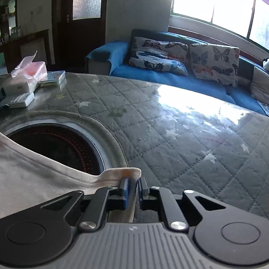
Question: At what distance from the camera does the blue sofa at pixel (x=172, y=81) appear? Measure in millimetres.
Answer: about 1253 mm

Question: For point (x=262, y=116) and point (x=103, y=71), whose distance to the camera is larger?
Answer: point (x=103, y=71)

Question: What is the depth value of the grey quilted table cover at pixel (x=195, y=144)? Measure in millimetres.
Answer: about 241 mm

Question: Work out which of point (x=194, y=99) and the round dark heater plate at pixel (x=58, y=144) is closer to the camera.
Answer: the round dark heater plate at pixel (x=58, y=144)

